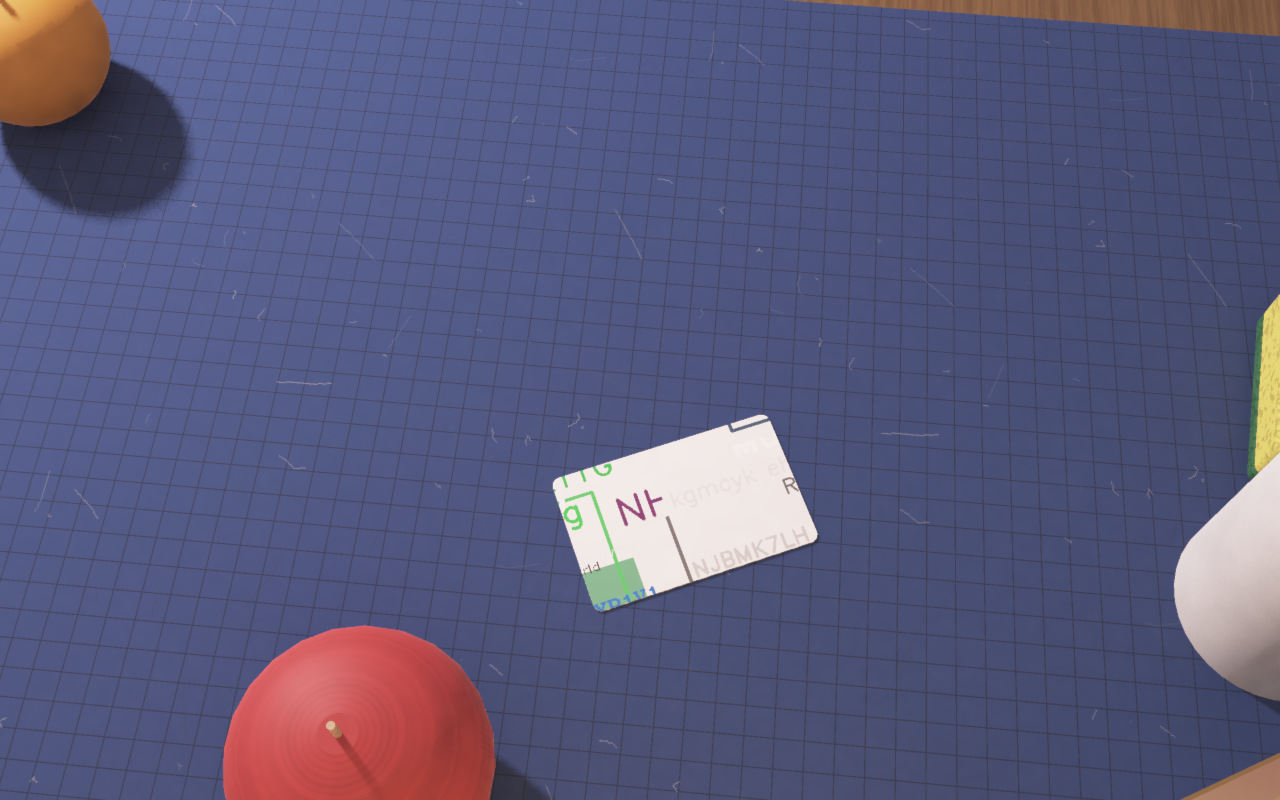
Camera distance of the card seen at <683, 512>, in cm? About 51.1 cm
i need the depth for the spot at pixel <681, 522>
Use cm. About 51.0 cm
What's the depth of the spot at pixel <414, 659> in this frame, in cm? About 42.2 cm
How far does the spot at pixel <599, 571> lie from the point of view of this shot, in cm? About 50.1 cm
